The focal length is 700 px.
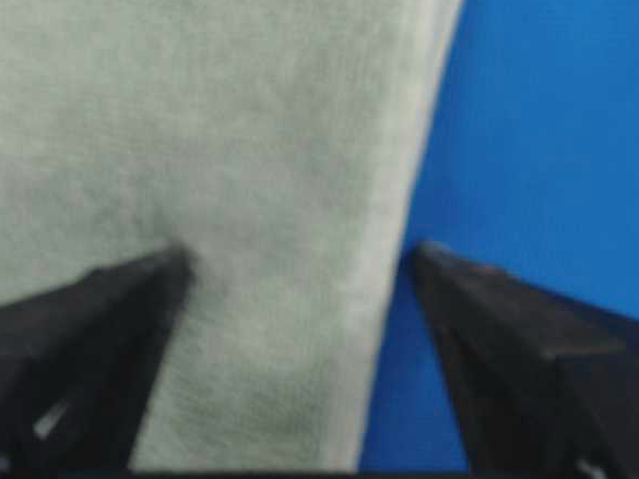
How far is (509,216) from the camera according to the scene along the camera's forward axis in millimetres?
152

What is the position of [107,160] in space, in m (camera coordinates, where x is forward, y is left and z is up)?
(0.162, 0.050, 0.018)

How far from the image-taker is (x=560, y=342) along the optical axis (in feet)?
0.322

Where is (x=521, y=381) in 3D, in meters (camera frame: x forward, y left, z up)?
(0.104, -0.030, -0.021)

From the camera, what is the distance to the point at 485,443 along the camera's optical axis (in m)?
0.126

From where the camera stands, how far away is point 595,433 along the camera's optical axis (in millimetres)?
84

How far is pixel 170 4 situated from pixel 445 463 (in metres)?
0.124

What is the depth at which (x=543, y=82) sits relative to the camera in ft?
0.473

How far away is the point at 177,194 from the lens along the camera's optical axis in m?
0.160

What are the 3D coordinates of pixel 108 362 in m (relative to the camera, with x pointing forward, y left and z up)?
(0.134, 0.041, -0.024)

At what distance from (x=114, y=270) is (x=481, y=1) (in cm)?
9.2

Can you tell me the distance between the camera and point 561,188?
14.8cm

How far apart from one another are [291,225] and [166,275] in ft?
0.098

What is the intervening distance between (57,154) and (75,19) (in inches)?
1.25

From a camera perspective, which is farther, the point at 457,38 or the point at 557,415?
the point at 457,38

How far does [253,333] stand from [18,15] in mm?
90

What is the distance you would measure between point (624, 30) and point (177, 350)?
0.394 feet

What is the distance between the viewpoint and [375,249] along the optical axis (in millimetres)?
154

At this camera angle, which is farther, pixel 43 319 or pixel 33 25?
pixel 33 25

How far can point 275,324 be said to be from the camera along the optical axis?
0.162m

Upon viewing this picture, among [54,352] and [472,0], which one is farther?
[472,0]
